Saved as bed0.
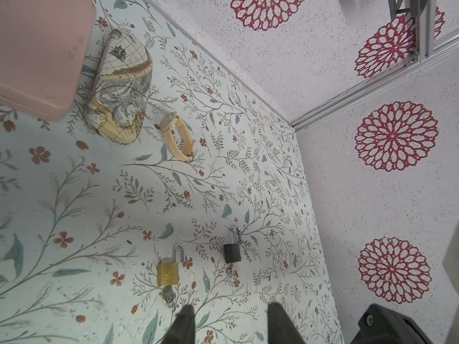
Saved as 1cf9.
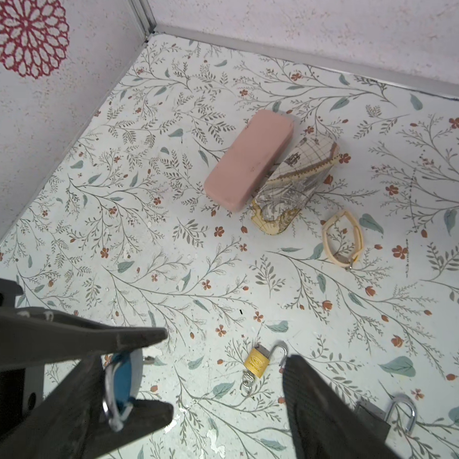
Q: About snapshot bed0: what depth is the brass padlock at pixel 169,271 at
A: About 26.6 cm from the camera.
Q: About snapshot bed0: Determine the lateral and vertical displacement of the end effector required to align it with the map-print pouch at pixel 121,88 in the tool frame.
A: The offset is 12.8 cm to the left and 7.3 cm up.
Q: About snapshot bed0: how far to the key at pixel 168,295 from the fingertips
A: Looks like 19.8 cm.
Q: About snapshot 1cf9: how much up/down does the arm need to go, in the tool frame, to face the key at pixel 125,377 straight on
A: Approximately 1.5 cm down.
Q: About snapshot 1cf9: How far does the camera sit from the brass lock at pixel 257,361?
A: It's roughly 32.2 cm from the lens.
